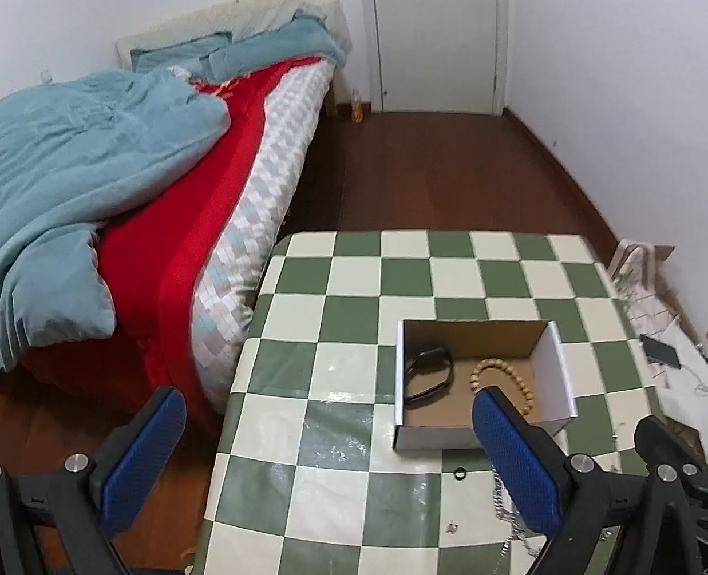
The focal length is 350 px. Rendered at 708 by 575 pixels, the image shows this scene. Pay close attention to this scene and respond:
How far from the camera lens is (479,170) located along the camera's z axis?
160.6 cm

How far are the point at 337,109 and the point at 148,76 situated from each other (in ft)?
5.187

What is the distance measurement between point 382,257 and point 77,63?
2.669m

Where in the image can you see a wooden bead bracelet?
[496, 376]

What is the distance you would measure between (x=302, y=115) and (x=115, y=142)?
0.621 metres

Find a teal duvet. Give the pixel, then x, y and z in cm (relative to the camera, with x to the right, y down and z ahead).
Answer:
(67, 207), at (-49.6, -14.1, 44.9)

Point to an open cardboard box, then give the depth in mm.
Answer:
(439, 439), 311 mm

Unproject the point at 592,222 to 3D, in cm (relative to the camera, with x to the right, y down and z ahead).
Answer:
(105.6, -28.2, 127.1)

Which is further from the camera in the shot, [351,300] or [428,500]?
[351,300]

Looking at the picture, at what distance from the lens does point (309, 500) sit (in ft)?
1.009

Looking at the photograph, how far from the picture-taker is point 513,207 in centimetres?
138.4

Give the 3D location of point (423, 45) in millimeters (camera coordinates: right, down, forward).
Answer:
(481, -1550, 1841)

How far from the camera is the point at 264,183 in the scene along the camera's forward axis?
28.26 inches

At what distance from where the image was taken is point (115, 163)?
0.572 metres

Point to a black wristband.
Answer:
[428,376]

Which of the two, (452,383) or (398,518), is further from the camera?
(452,383)

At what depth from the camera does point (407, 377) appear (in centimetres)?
40.0

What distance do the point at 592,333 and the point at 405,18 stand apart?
216.5cm

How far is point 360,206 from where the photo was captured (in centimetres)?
143.1

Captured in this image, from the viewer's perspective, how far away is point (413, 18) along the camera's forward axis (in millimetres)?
1702

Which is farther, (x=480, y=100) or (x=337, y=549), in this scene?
(x=480, y=100)
